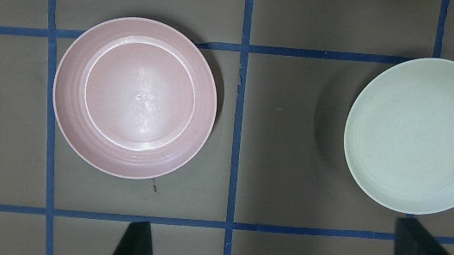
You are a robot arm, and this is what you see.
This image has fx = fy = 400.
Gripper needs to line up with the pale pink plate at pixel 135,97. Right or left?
left
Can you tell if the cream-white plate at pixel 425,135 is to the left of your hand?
No.
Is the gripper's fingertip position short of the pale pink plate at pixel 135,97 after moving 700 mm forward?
No.
